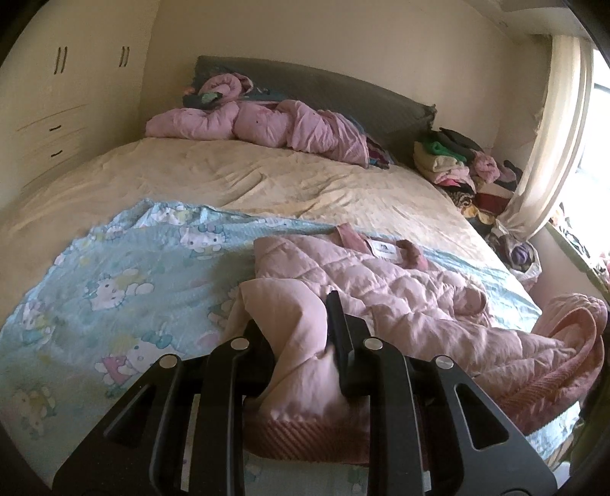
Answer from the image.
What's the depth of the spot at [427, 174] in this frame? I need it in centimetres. About 159.2 centimetres
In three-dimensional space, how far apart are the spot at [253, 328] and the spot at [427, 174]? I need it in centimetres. About 187.6 centimetres
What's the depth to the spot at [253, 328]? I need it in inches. About 3.6 inches
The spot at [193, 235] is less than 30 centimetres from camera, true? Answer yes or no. No
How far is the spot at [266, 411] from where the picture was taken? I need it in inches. About 2.5 inches
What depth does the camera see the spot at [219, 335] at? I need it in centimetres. About 29.2 centimetres
